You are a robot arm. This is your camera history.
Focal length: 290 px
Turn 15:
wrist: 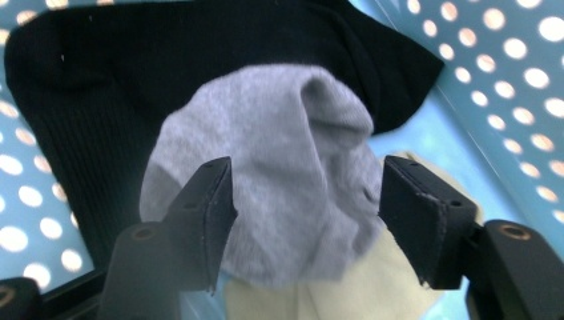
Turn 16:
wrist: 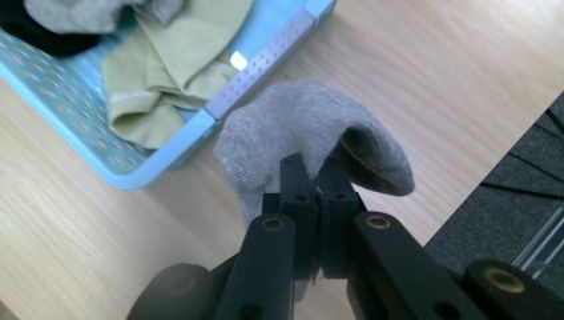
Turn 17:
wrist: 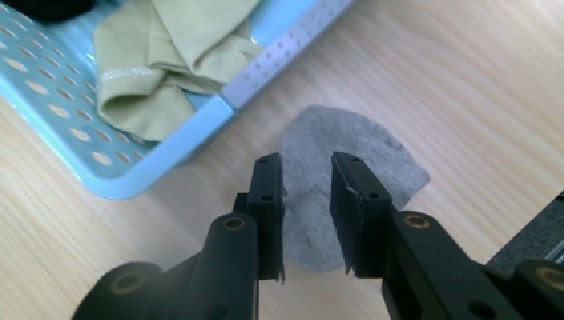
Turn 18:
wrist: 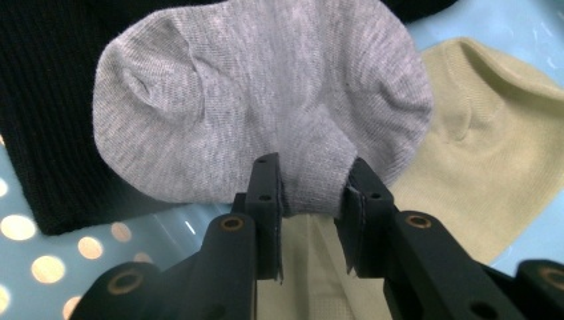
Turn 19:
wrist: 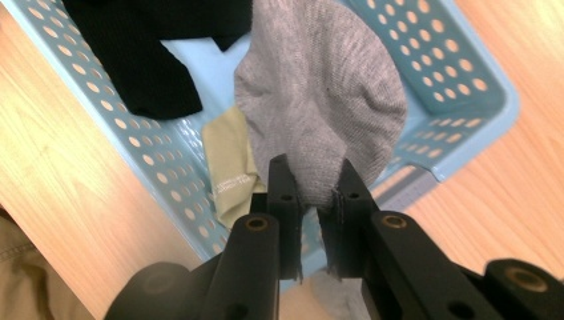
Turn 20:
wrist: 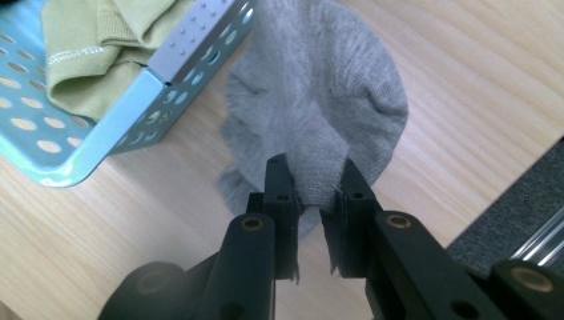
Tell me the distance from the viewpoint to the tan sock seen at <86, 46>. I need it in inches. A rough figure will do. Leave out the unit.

7

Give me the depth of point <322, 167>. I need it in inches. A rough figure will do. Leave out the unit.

3

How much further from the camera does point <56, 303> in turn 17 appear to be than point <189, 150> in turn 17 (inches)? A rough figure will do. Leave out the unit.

3

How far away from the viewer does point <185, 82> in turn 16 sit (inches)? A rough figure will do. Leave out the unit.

9

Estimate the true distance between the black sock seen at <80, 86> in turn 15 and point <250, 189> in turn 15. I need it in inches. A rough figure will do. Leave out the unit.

4

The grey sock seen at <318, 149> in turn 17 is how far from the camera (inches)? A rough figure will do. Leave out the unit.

8

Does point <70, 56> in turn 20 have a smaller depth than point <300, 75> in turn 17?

Yes.

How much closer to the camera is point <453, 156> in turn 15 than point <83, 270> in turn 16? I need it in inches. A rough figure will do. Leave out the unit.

3

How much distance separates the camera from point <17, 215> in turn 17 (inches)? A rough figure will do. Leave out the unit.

8

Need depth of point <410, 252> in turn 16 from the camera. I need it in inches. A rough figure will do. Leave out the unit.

2

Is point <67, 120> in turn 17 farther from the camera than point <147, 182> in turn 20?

No.

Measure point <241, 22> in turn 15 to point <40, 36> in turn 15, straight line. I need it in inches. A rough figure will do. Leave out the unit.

4

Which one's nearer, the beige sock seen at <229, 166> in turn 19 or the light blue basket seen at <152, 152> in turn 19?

light blue basket

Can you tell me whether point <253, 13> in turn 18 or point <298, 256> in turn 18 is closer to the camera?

point <253, 13> in turn 18

